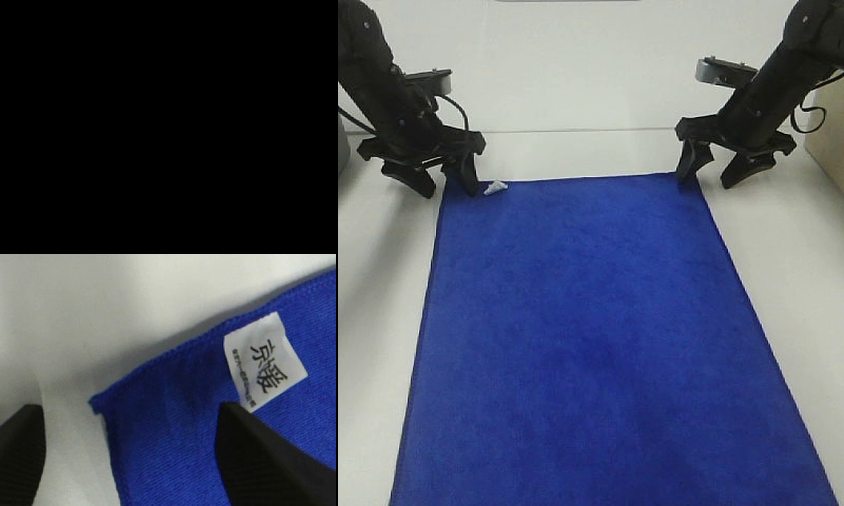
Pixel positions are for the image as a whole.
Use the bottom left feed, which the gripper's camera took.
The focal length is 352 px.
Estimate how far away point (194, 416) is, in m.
0.138
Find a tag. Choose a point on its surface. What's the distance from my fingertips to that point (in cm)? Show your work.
Where the fingertips would meet: pixel (128, 429), depth ≈ 12.1 cm
Tag: pixel (265, 363), depth ≈ 13.4 cm
Forward = object depth - fingertip depth = 13.4 - 12.1 = 1.3 cm
Right of the fingertips ≈ 5.2 cm
Down from the fingertips ≈ -2.2 cm
Distance = √(forward² + right² + down²) = √(1.3² + 5.2² + (-2.2)²) = 5.8 cm
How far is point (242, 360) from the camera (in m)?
0.137
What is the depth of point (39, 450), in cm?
11.4
